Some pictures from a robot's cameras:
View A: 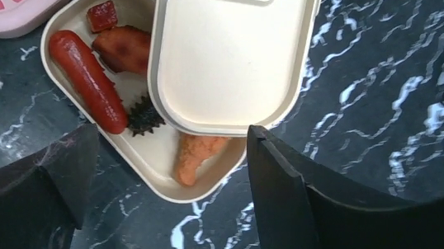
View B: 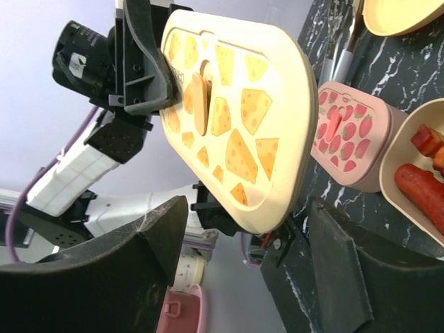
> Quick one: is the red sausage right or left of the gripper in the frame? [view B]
right
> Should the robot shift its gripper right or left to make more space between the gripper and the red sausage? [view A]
right
